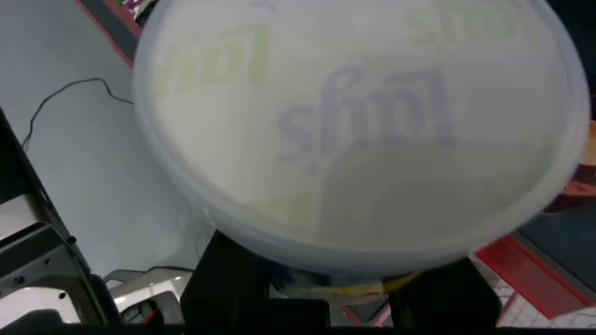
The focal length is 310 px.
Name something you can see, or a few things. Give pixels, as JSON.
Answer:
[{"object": "white lid", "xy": [362, 121]}]

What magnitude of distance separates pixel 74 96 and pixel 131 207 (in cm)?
65.7

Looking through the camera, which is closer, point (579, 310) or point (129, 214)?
point (579, 310)

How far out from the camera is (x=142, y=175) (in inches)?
50.15

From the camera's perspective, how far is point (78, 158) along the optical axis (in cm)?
131.0

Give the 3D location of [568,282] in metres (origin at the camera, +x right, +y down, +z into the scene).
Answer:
(0.211, 0.090, 0.236)

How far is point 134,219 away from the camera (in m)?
1.209

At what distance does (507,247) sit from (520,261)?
0.014m

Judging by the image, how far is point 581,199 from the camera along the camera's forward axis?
0.729ft

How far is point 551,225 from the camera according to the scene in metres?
0.253

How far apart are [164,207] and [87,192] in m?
0.345

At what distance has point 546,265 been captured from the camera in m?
0.242

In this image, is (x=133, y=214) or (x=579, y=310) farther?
(x=133, y=214)

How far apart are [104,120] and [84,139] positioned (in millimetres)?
117

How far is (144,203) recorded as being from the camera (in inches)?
48.36

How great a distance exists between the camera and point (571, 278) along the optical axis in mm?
237

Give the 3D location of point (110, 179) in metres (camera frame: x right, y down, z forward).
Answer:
(-0.783, 0.051, 1.272)
